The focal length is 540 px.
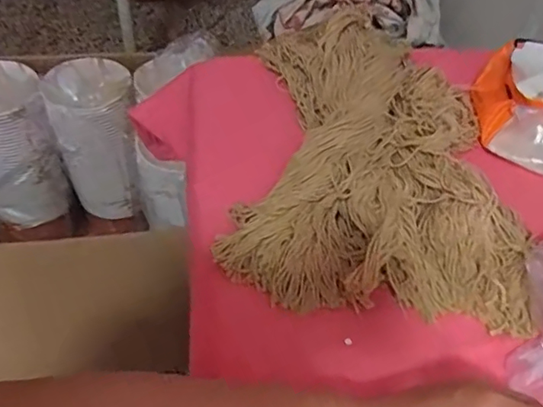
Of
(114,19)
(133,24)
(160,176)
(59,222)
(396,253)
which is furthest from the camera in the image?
(133,24)

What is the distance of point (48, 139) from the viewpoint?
107.7 centimetres

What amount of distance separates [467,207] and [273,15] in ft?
2.872

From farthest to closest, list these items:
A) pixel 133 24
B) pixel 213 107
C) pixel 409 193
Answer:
pixel 133 24, pixel 213 107, pixel 409 193

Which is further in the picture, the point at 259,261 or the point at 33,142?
the point at 33,142

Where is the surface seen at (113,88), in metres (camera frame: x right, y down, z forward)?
(-0.301, -0.219, 1.060)

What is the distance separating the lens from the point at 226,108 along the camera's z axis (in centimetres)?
61.7

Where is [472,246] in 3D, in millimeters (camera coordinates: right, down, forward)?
(160, 34, 416)

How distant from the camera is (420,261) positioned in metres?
0.383

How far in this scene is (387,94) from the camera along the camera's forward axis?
487 mm

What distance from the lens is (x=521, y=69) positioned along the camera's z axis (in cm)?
53.6

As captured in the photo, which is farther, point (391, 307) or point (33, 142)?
point (33, 142)

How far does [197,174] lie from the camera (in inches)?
25.46

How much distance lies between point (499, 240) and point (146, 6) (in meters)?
1.996

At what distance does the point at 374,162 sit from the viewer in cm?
43.0

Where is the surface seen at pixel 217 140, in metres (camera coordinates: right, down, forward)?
(-0.061, -0.072, 0.630)

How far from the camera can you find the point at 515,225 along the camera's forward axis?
1.465 ft

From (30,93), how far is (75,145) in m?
0.121

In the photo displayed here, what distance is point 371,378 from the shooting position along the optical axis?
368 mm

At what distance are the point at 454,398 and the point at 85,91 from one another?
3.195ft

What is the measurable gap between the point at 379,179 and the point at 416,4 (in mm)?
765

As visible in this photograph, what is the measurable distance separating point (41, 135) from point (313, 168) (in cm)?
79.2

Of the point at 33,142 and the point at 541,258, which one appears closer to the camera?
the point at 541,258
